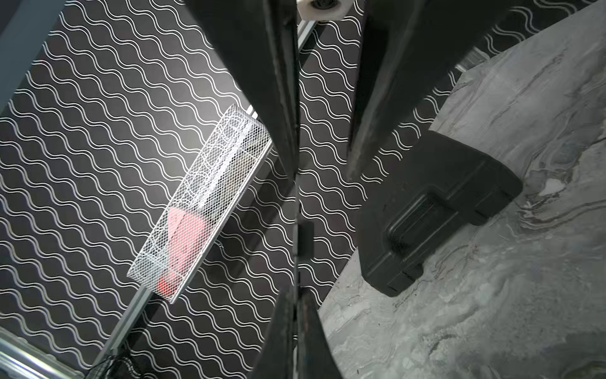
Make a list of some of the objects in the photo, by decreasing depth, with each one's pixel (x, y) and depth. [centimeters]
white wire mesh basket: [190, 223]; 45.5 cm
black plastic tool case: [443, 184]; 28.0 cm

